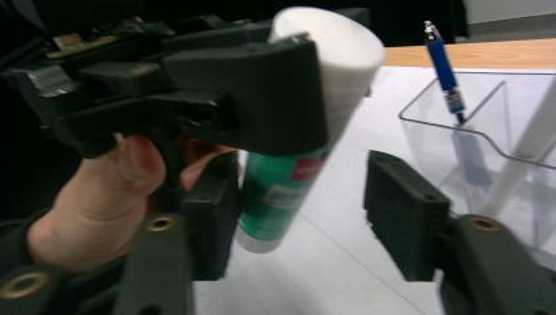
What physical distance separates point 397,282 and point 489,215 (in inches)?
3.35

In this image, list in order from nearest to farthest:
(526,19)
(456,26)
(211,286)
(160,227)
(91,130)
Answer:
(160,227) < (91,130) < (211,286) < (526,19) < (456,26)

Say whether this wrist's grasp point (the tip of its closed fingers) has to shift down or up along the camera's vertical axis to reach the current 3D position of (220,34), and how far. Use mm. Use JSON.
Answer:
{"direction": "up", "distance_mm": 62}

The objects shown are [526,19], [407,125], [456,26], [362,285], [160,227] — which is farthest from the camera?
[456,26]

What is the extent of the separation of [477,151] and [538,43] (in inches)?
13.29

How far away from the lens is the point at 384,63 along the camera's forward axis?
21.65 inches

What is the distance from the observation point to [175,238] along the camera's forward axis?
6.3 centimetres

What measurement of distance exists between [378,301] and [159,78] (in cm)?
22.1

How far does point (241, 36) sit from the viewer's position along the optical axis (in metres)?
0.123

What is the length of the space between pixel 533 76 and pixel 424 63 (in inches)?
13.10

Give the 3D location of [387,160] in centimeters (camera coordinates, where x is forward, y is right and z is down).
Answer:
(9.6, 3.8, 0.1)

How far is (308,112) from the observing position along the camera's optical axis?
76 millimetres

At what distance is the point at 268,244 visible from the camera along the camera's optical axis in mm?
127

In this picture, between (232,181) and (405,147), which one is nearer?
(232,181)

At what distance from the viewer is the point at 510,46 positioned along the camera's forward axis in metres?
0.403

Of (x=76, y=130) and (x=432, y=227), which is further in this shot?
(x=76, y=130)

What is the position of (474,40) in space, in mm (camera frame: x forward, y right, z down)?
(1652, 1154, -690)

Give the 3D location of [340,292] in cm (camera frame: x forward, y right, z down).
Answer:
(24.2, 5.4, 11.4)

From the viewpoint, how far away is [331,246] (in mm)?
280

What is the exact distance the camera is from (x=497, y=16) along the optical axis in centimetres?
152.2

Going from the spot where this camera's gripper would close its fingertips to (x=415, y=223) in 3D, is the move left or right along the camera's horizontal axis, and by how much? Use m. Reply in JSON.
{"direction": "right", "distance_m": 0.029}

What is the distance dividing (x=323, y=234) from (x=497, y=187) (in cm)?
15.9

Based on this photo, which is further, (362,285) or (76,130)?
(362,285)

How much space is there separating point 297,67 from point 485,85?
7.90 inches

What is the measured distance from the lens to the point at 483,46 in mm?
436

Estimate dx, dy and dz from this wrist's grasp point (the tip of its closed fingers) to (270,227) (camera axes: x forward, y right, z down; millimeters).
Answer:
(6, -12, 21)

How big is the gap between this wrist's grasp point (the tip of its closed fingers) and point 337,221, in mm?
203
